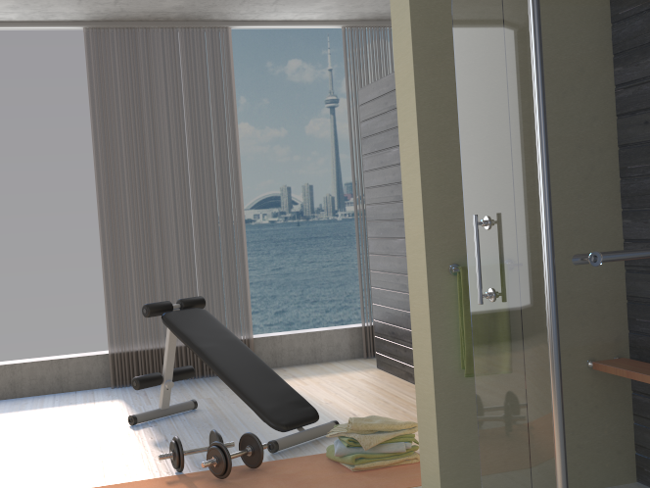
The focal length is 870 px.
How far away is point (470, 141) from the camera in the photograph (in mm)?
2957

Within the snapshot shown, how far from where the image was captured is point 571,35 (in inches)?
100

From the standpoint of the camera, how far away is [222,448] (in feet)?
13.1

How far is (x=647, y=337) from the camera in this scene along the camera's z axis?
8.62 feet

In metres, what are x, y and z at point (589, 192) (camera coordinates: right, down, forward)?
(0.78, -0.15, 2.57)

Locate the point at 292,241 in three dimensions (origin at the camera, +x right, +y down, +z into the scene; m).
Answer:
(-1.40, -0.10, 37.19)

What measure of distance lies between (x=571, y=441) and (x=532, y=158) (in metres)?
0.84

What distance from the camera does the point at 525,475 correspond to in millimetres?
2755

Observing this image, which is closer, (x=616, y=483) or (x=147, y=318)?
(x=616, y=483)

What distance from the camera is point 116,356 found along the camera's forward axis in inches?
261

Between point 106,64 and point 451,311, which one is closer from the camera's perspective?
point 451,311

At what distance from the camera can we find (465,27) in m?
2.93

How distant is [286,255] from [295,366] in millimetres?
30274

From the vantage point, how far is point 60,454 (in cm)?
474

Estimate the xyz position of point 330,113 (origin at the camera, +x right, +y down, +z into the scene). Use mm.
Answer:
(227, -5497, 36557)

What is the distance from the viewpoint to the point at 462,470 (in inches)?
133

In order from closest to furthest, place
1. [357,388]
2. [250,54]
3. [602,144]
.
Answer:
[602,144], [357,388], [250,54]

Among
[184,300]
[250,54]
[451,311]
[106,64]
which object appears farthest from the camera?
[250,54]

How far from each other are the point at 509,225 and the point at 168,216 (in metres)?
4.36

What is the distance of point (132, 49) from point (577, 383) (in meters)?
5.02

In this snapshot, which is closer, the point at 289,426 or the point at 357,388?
the point at 289,426

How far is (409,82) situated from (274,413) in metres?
2.06

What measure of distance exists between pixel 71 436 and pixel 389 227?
101 inches
